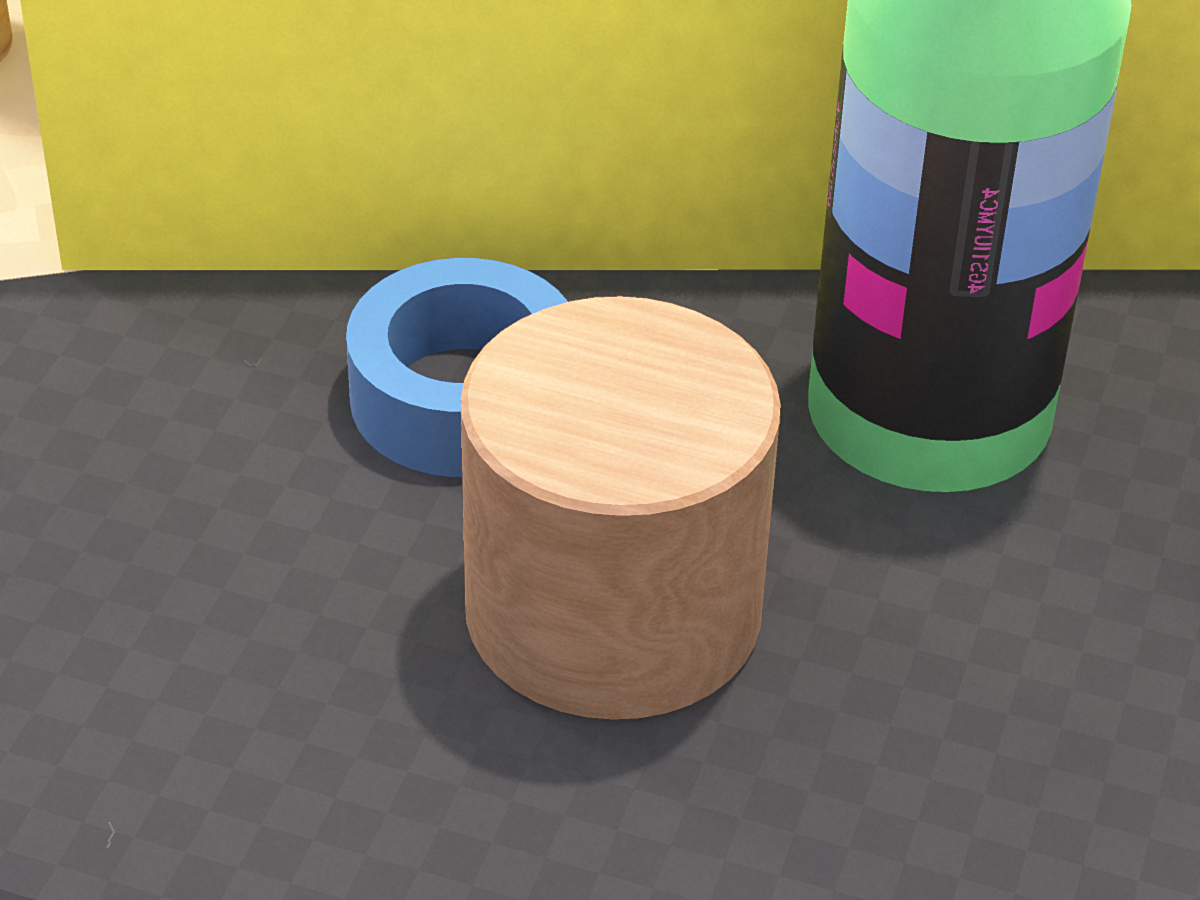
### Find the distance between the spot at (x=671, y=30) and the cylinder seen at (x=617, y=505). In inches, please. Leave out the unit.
5.3

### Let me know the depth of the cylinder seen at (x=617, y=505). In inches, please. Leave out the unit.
18.9

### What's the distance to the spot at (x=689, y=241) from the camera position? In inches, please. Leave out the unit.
24.1

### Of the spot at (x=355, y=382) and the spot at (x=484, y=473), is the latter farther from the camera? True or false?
False

